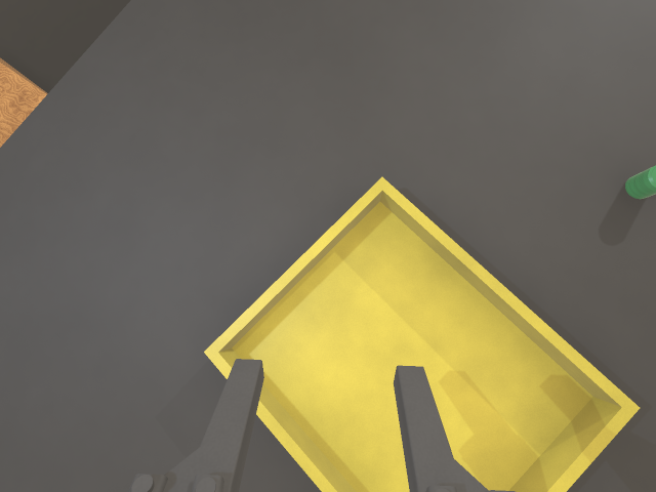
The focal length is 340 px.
The range from the camera to the tray near 431,320 is 0.240 meters.
From where the picture was taken, the cylinder near 642,183 is about 0.233 meters away.
The actual distance between the tray near 431,320 and the point at 347,114 is close to 0.174 meters.
The distance from the camera to the point at 249,342 is 0.248 meters.
Between the point at 347,114 and the point at 544,445, the one that comes first in depth is the point at 544,445.
Looking through the camera, the point at 608,242 is about 0.243 meters away.
The distance from the camera to the point at 386,425 is 0.230 meters.
The point at 134,316 lies at roughly 0.262 meters from the camera.
